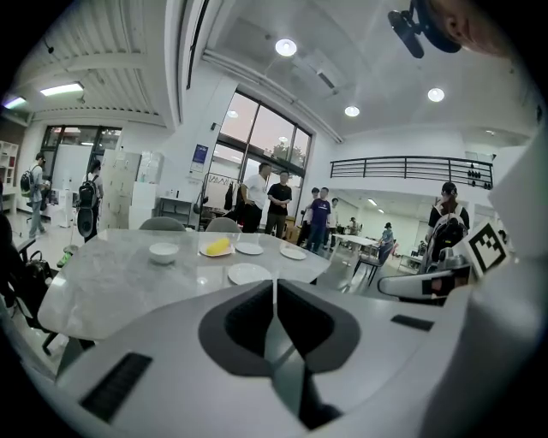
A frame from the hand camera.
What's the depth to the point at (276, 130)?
4.16 m.
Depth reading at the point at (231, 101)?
3.05 m.
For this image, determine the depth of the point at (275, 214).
2.74 m.
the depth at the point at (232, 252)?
0.62 m.
